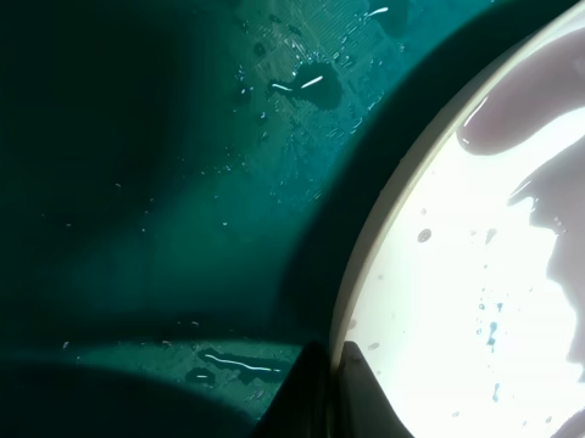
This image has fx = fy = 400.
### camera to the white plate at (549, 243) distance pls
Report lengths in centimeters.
Around 10.9cm

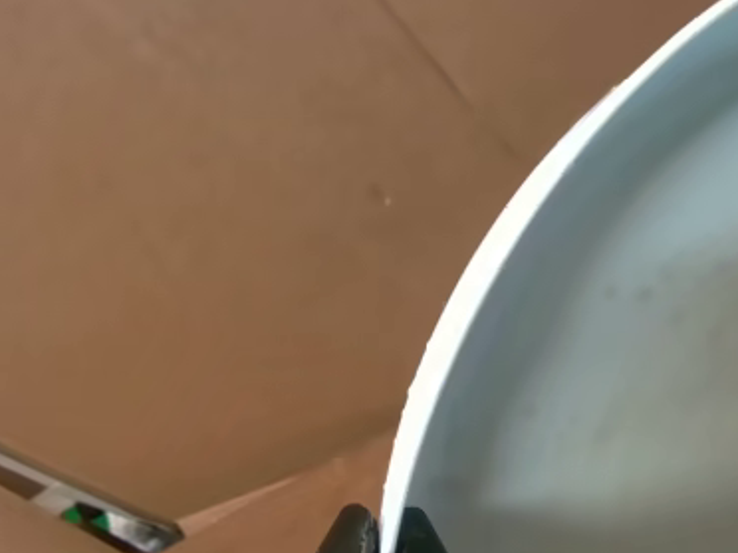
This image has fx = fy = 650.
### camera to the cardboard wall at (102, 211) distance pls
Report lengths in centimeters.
Around 55.9cm

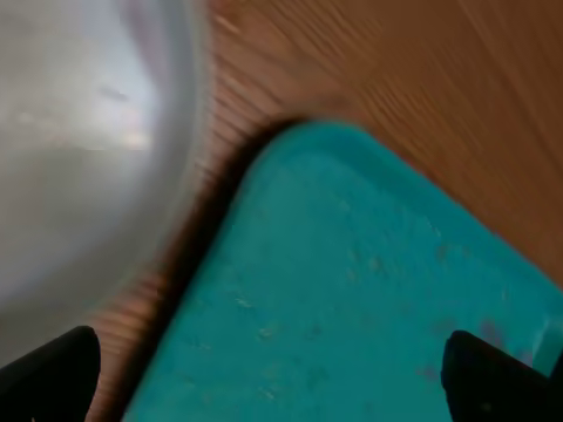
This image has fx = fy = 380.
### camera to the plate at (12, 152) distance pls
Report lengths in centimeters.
Around 13.0cm

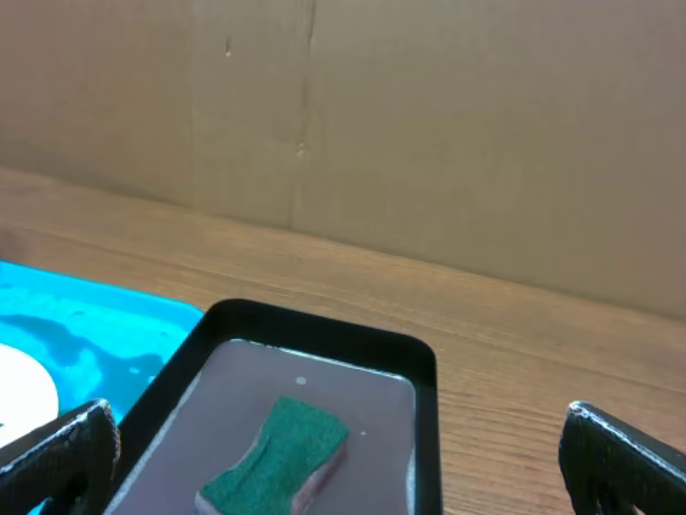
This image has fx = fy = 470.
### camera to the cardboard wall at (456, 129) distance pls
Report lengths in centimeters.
Around 55.1cm

